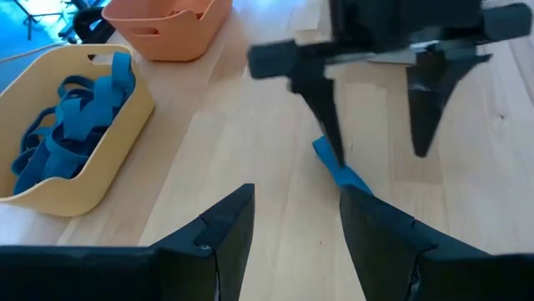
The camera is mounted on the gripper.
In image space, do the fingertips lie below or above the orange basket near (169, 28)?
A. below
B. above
A

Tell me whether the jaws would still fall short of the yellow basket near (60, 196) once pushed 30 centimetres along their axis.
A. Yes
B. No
B

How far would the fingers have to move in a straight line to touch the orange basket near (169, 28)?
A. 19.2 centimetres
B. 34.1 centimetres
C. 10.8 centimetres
B

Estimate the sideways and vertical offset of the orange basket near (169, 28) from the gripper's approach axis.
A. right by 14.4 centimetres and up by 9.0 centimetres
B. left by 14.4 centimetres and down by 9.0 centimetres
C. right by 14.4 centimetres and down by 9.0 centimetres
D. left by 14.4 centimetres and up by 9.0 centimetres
D

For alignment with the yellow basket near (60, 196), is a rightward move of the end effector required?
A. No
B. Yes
A

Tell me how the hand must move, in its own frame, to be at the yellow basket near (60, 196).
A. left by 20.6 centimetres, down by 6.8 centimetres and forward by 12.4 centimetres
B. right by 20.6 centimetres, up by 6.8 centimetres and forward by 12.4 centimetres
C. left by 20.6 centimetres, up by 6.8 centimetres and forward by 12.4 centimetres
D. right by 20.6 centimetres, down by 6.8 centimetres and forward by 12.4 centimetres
A

